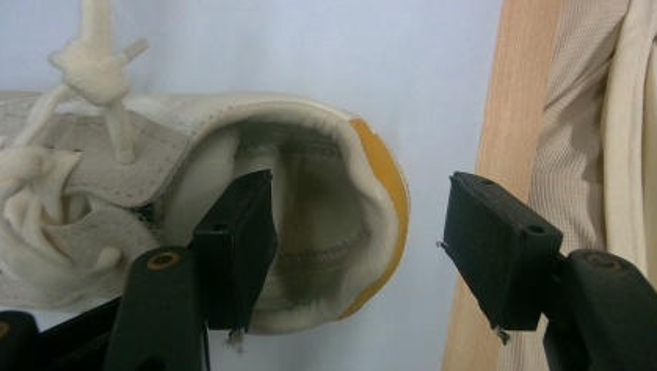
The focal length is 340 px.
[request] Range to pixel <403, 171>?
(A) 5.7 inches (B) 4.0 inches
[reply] (A)
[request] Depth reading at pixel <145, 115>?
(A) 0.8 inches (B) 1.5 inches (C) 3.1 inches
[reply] (C)
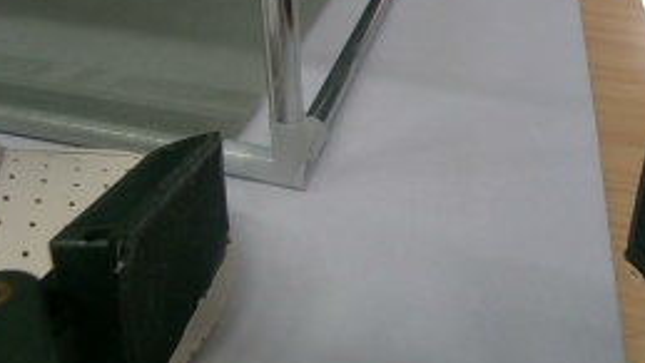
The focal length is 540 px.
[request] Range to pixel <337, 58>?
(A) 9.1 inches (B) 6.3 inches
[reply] (A)
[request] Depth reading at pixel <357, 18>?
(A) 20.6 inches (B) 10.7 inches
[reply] (B)
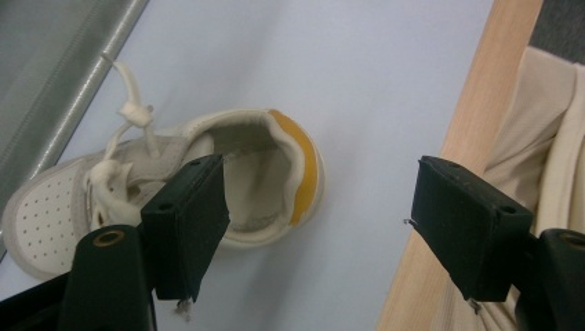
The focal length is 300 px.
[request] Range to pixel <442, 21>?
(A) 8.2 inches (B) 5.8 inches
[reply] (A)
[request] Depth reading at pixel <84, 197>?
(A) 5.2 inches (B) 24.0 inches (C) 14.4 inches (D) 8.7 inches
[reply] (A)
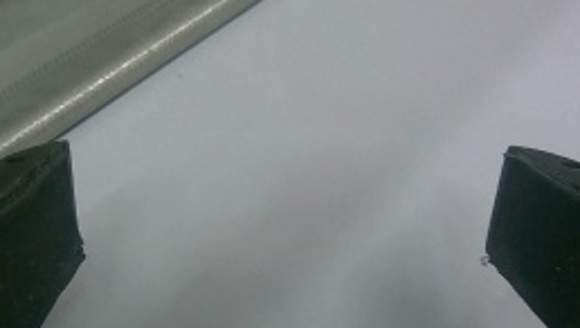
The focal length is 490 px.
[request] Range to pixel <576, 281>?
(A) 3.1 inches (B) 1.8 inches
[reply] (A)
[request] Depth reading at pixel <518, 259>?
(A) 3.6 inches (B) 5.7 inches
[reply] (A)
